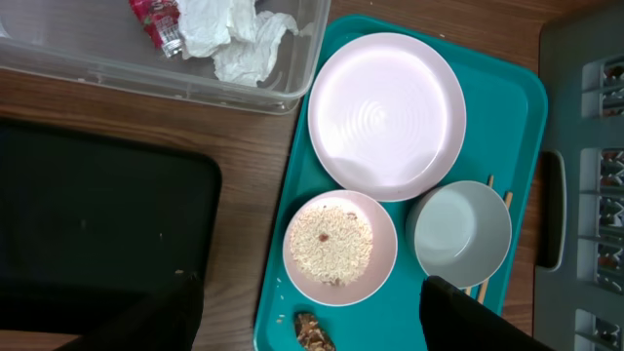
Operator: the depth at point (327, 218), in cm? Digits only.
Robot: 35.1
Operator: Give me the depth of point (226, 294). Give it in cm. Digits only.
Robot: 35.0
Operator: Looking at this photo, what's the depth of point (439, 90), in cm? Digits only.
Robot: 37.2
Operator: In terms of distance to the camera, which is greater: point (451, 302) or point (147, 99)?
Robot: point (147, 99)
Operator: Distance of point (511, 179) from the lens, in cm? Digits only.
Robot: 40.9
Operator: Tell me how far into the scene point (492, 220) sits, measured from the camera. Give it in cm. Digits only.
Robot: 37.2
